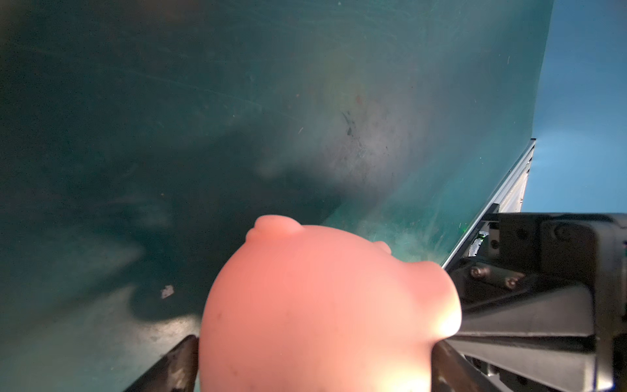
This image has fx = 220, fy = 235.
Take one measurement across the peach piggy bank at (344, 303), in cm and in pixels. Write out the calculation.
Actual size ≈ 10.1 cm
Opposite edges: (206, 303), (459, 303)
Size in pixels = 459 - 206 = 253 px
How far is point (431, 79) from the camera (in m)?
0.202
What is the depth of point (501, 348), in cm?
10.5
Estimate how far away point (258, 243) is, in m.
0.094
